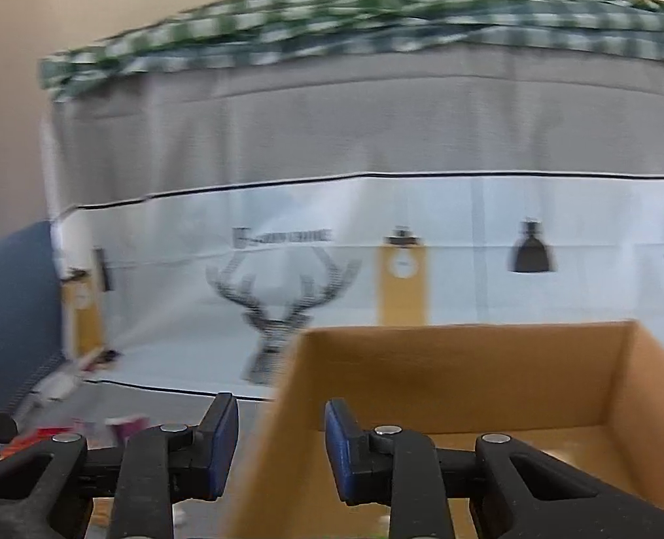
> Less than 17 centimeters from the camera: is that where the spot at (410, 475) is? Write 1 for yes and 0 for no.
1
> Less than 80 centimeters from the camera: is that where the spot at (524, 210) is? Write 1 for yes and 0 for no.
1
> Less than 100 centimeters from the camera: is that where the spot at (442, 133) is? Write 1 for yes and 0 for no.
1
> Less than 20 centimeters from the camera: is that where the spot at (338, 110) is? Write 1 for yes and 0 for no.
0
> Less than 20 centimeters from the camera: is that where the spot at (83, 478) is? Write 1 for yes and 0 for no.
1
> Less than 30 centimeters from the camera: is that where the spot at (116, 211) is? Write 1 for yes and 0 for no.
0
